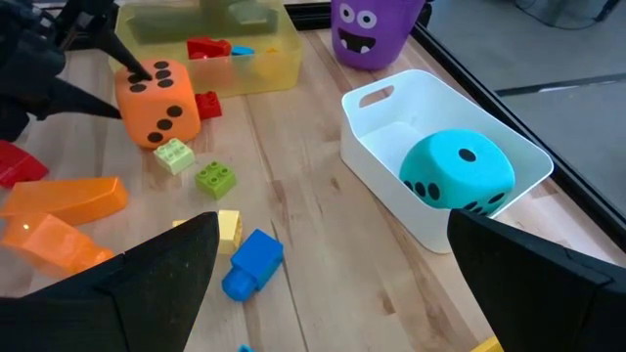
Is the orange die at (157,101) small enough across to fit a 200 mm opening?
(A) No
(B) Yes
B
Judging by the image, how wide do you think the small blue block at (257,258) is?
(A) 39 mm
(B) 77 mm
A
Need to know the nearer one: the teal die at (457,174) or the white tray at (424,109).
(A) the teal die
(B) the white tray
A
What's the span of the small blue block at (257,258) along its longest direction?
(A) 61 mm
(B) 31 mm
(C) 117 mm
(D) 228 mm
A
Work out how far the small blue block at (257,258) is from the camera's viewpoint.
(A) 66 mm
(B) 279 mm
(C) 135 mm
B
